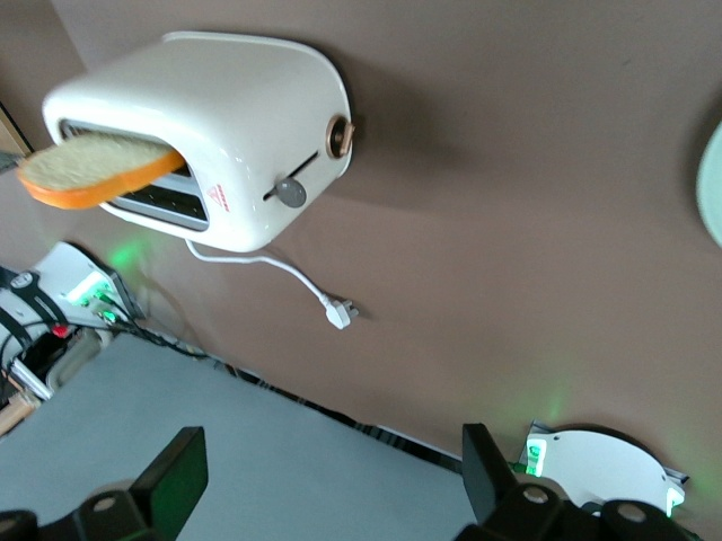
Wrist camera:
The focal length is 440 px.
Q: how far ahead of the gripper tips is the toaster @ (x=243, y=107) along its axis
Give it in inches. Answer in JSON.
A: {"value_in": 6.9}
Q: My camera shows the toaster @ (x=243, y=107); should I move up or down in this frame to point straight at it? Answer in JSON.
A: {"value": "up"}
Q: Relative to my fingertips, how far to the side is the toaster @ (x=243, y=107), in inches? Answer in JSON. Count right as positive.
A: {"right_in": -3.1}
